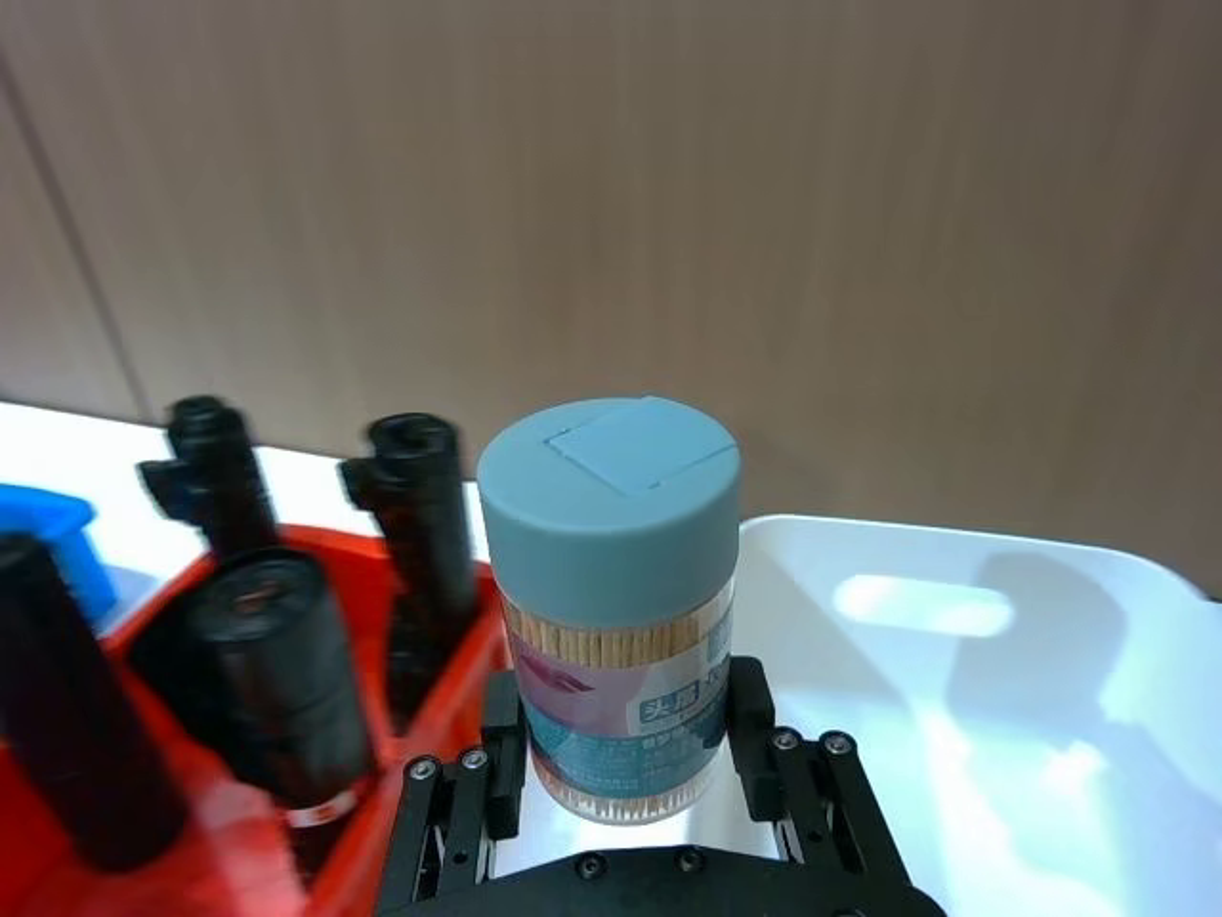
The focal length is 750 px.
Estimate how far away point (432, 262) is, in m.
0.50
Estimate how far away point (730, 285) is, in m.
0.44
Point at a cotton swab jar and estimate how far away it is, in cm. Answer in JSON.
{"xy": [608, 495], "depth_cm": 11.4}
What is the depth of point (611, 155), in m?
0.42
